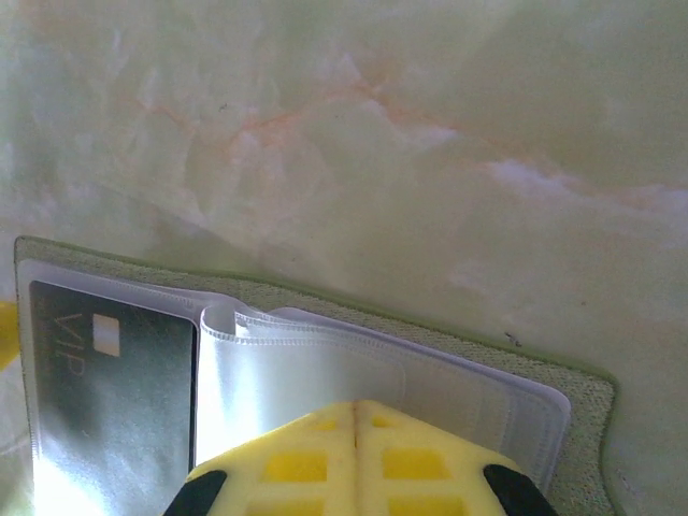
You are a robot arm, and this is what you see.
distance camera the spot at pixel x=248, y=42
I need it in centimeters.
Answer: around 10.1 centimeters
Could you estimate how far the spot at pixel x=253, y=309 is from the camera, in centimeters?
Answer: around 10.1 centimeters
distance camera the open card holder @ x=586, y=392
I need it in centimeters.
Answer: around 7.6 centimeters
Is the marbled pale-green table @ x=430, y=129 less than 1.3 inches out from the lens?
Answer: no
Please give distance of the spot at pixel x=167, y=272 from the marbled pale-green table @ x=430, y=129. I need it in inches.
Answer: around 2.9 inches
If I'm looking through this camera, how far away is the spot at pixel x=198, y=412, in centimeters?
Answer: around 10.7 centimeters
